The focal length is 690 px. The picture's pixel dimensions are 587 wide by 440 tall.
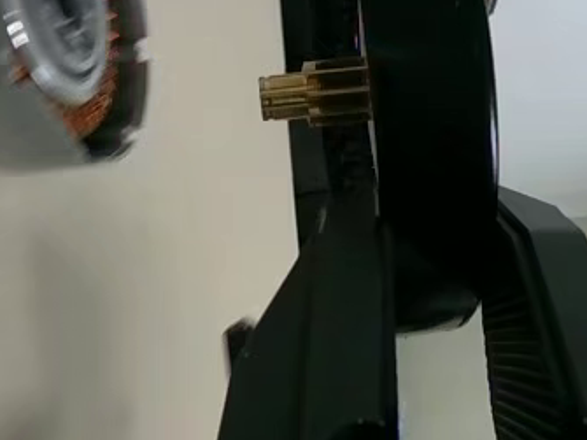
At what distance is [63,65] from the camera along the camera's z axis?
0.181 metres

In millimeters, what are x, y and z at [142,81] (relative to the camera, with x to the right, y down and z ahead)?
(-48, -45, 226)

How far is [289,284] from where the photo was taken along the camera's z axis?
0.239 ft

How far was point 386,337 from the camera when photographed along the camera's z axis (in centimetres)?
6.5

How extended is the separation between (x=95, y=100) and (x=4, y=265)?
0.051 metres

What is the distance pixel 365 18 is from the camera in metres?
0.078

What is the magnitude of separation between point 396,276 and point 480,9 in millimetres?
33

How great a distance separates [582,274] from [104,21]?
0.179 meters

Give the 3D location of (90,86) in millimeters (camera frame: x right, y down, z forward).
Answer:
(-56, -37, 198)

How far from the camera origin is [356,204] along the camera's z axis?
0.084m

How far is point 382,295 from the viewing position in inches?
2.71

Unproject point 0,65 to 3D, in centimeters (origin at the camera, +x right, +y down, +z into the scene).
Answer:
(-6.3, -3.4, 15.5)

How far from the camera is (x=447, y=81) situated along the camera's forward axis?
0.077 m

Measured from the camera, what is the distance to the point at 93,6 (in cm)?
20.5

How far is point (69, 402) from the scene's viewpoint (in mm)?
220

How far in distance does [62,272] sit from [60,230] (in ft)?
0.043
